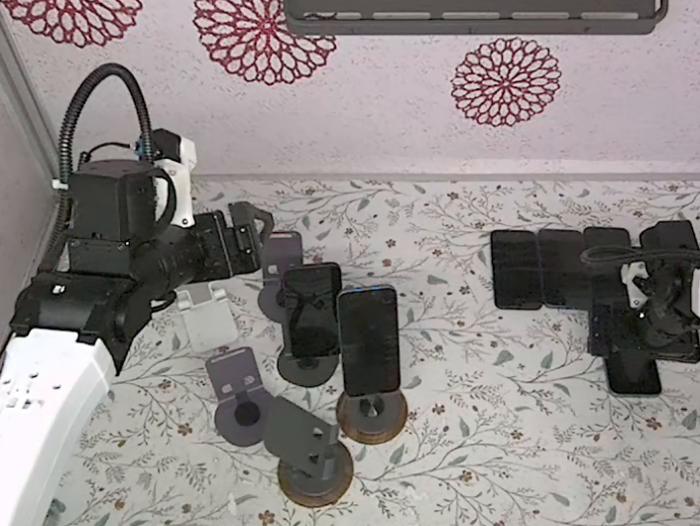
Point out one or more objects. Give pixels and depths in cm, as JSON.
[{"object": "black smartphone", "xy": [517, 280], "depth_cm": 110.2}, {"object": "rear phone on stand", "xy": [312, 294], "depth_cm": 106.9}, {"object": "middle phone on stand", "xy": [372, 339], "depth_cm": 87.8}]
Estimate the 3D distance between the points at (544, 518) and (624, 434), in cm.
16.1
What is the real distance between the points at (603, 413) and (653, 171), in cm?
50.7
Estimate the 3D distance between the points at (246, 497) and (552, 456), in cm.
38.5
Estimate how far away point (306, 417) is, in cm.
86.8
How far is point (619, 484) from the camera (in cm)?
90.9
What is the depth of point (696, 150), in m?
1.26
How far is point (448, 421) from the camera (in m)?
0.96
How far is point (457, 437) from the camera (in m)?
0.95
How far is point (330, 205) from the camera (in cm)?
121.0
